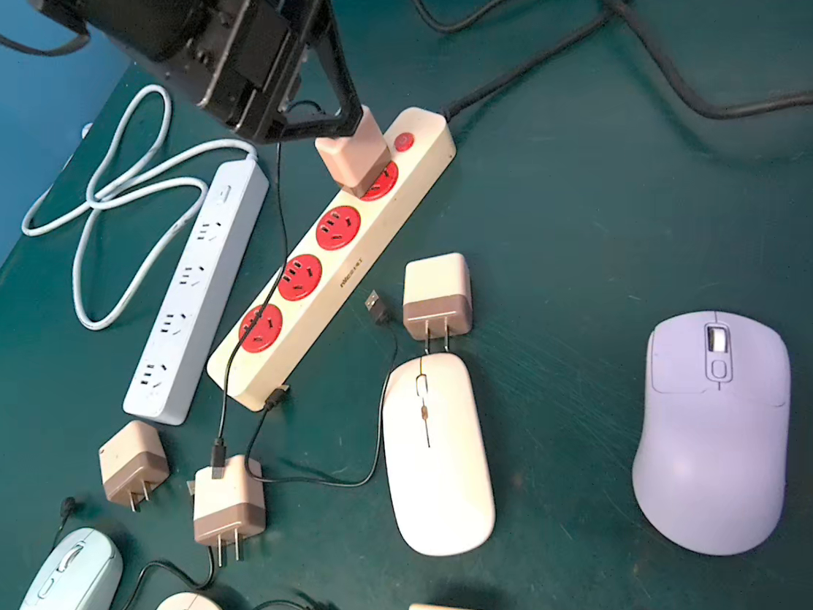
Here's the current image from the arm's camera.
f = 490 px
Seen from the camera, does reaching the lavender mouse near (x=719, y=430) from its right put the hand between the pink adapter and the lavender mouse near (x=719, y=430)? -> No
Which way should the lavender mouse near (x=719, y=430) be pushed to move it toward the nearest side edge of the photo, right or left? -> Right
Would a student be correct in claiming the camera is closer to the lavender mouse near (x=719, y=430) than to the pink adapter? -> Yes
